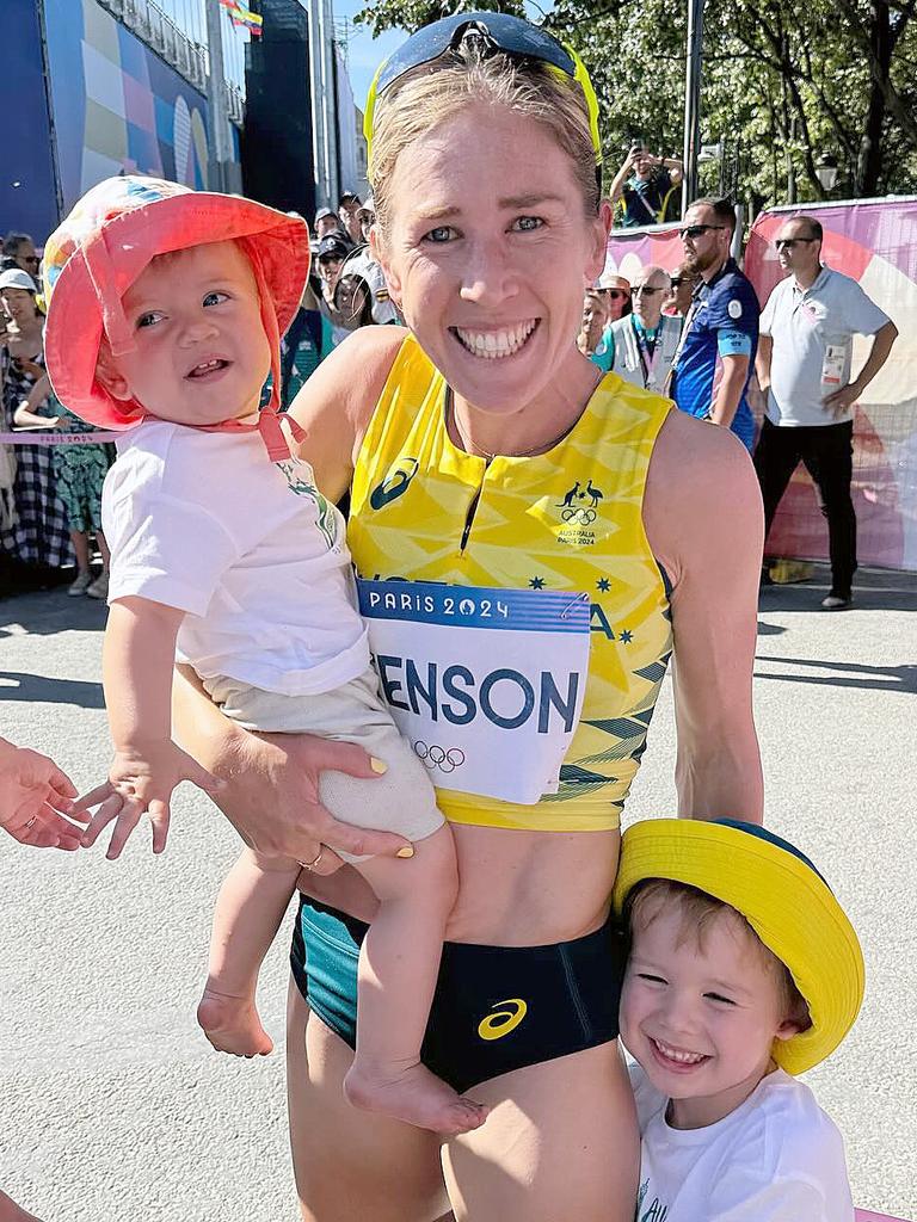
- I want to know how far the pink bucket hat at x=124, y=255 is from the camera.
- 57.7 in
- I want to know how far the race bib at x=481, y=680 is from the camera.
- 56.6 in
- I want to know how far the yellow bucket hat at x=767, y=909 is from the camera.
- 56.4 in
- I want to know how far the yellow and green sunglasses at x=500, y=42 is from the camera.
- 55.2 in
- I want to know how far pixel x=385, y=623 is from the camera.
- 59.3 in
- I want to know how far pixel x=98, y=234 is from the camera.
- 57.7 in
